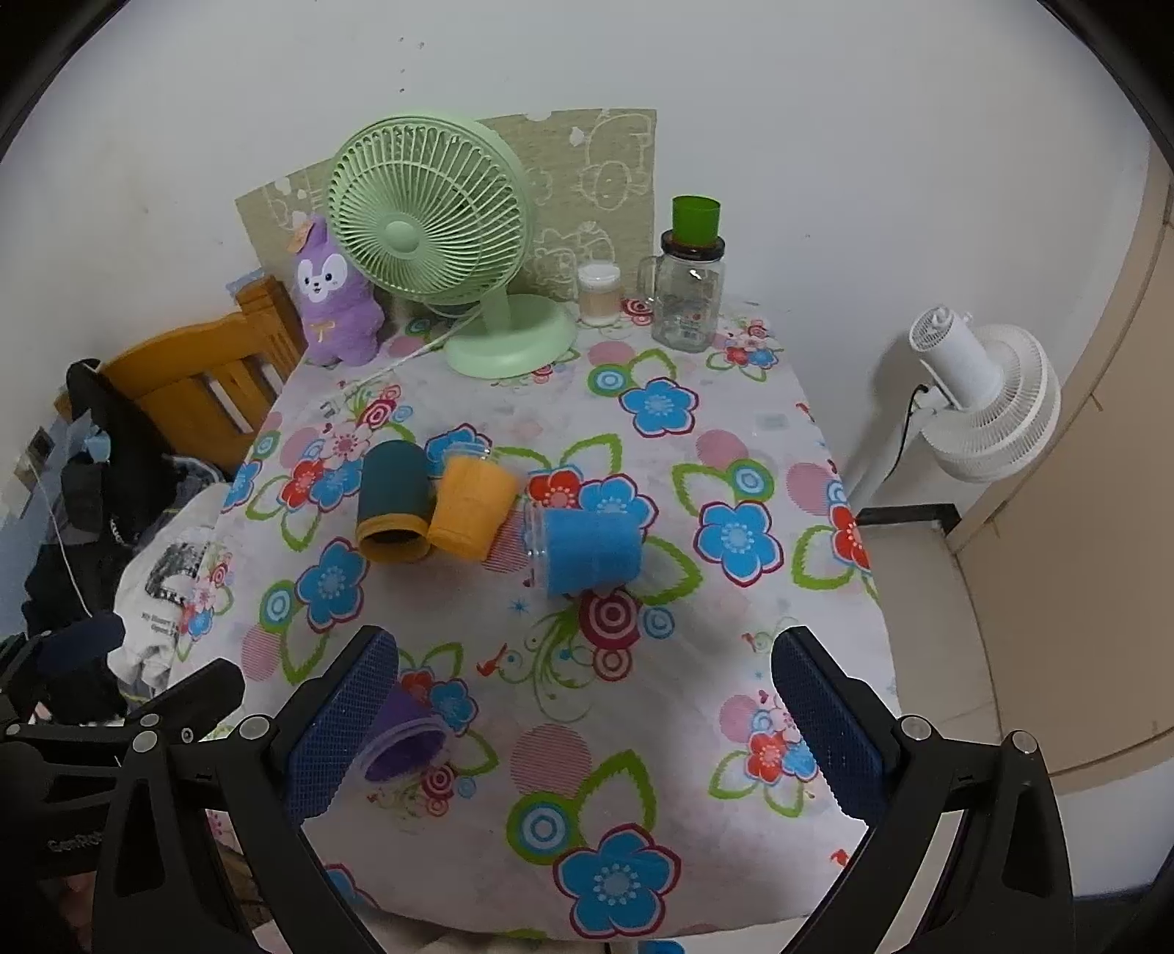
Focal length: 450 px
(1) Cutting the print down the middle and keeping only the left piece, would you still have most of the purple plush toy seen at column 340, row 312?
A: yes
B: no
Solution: A
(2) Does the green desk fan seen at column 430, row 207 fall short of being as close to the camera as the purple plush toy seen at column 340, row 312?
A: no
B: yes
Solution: A
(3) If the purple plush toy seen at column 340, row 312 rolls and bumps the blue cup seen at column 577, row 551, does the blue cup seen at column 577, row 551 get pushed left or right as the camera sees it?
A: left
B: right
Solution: B
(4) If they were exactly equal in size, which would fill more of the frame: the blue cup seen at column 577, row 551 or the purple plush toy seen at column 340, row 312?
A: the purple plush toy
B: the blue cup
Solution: B
